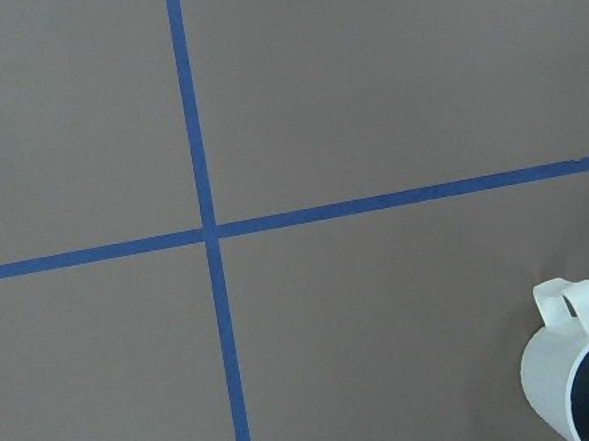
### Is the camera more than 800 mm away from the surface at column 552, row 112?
No

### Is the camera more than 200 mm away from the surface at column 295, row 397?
Yes

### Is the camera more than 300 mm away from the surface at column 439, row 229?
Yes

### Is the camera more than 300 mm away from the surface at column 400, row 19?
Yes

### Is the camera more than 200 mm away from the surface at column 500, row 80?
Yes

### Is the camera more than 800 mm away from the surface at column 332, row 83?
No

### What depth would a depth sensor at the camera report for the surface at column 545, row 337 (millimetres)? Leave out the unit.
398

